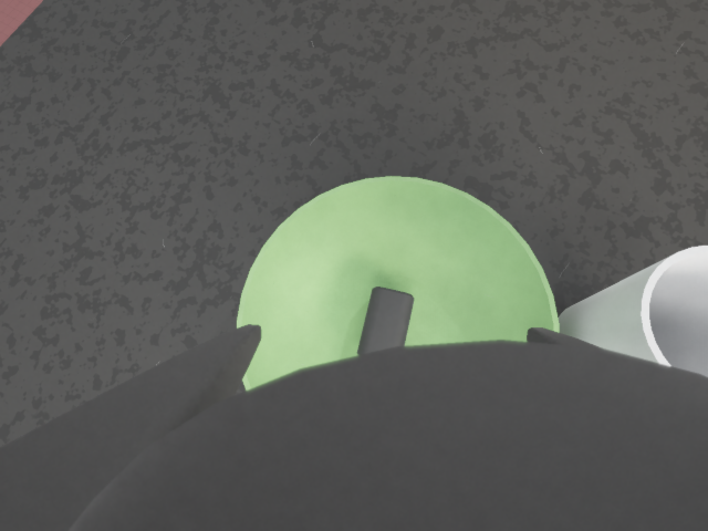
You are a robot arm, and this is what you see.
The camera is separated from the cup located at x=669, y=313 by 21 centimetres.
Between the spot at x=612, y=50 and the charger located at x=385, y=320, the greater distance from the camera belongs to the spot at x=612, y=50.
The distance from the camera to the bowl located at x=394, y=250 is 26 centimetres.
The camera is separated from the spot at x=75, y=191 by 30 centimetres.
